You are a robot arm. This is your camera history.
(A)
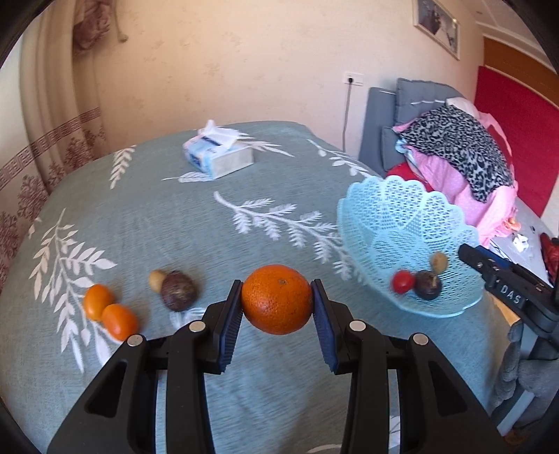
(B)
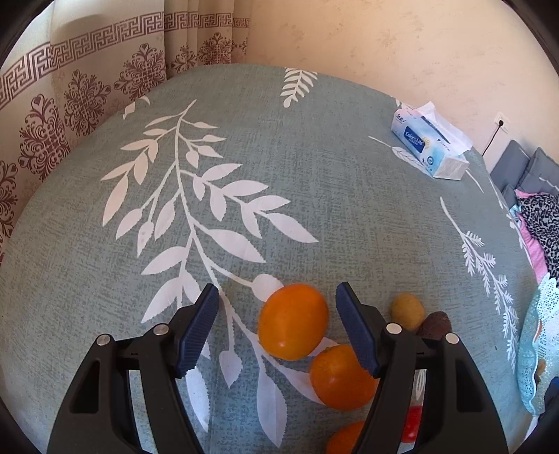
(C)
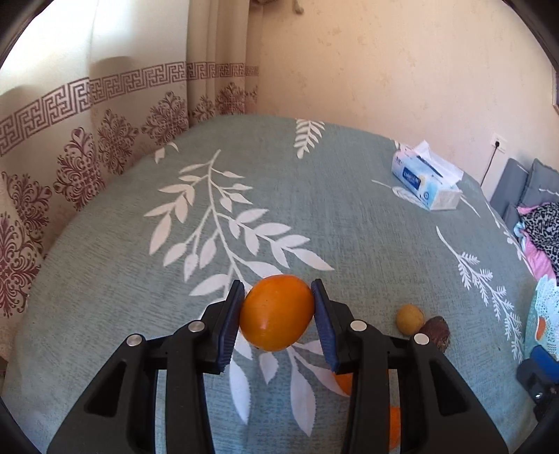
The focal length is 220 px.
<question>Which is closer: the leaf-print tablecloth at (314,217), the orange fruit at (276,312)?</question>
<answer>orange fruit</answer>
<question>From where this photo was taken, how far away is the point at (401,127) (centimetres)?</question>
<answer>89.0</answer>
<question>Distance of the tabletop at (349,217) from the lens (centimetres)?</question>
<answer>25.2</answer>
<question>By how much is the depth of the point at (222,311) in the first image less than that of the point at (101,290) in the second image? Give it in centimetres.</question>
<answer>2.2</answer>
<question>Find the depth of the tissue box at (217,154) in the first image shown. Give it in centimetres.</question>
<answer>34.7</answer>
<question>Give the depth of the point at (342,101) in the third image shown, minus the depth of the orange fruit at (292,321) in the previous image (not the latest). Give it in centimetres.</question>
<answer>78.1</answer>
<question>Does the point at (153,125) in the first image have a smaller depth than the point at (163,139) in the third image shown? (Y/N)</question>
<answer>N</answer>
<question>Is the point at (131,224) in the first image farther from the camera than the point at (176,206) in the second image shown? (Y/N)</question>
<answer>Y</answer>
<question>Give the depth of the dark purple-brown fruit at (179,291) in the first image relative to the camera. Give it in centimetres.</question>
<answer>18.5</answer>
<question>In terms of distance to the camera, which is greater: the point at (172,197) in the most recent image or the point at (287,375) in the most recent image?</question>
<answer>point at (172,197) in the most recent image</answer>
